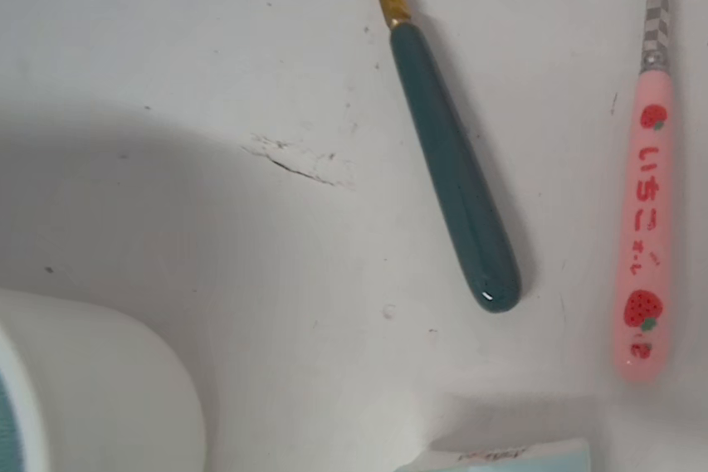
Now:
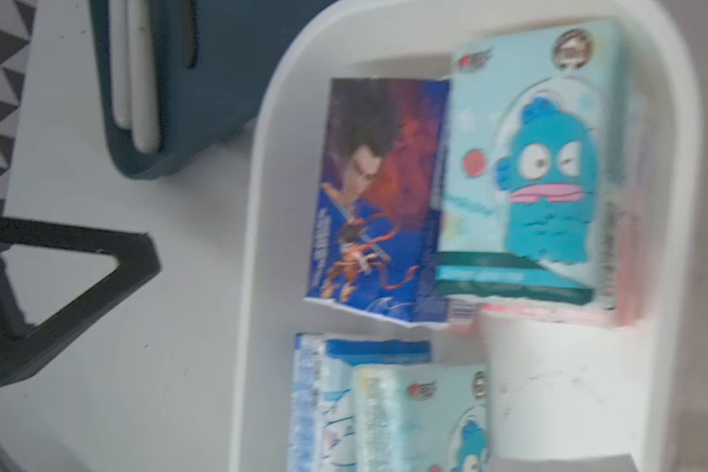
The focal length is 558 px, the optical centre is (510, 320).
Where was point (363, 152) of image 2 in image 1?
out of view
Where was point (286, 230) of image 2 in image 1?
out of view
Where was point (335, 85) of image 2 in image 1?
out of view
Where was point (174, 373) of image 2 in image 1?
out of view
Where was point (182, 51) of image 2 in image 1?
out of view
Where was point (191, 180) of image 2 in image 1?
out of view
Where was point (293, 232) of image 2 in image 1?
out of view
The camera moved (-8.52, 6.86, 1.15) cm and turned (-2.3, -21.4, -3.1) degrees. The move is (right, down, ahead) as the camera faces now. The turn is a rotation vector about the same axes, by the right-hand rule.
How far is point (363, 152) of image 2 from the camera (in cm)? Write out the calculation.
Same point in image 1: out of view, so can't triangulate
Depth by eye: about 18.5 cm
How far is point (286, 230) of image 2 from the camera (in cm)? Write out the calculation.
Same point in image 1: out of view, so can't triangulate
Depth by eye: about 21.8 cm
